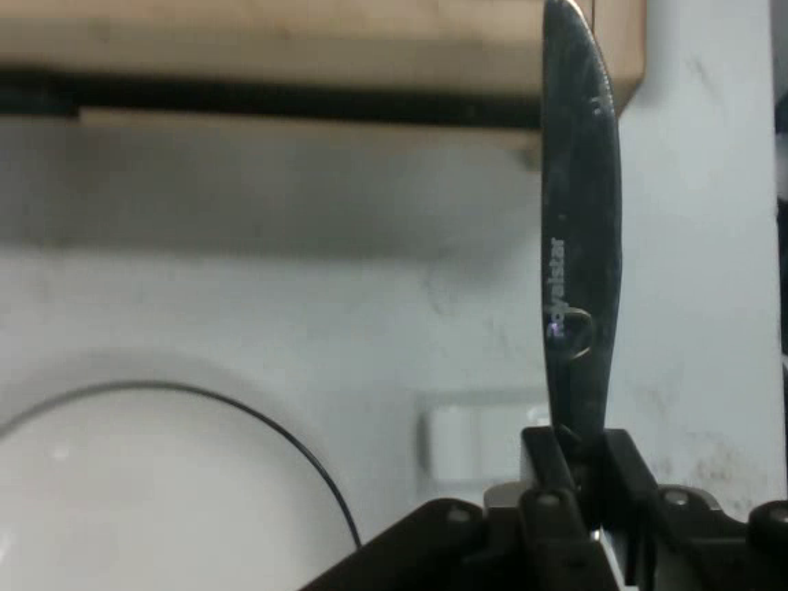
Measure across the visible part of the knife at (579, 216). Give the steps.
Actual size ≈ 1.7 cm
Edges: (541, 216), (620, 216)
Size in pixels = 620 − 541 = 79 px
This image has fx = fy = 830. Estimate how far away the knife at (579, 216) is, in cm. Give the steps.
Distance from the camera = focal length × actual size / size in pixels = 830 × 1.7 / 79 = 17.9 cm
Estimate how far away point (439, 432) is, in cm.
35.4
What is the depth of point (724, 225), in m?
0.38
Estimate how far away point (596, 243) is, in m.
0.18
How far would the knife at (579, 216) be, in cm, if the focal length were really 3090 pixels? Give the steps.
Distance from the camera = focal length × actual size / size in pixels = 3090 × 1.7 / 79 = 66.5 cm
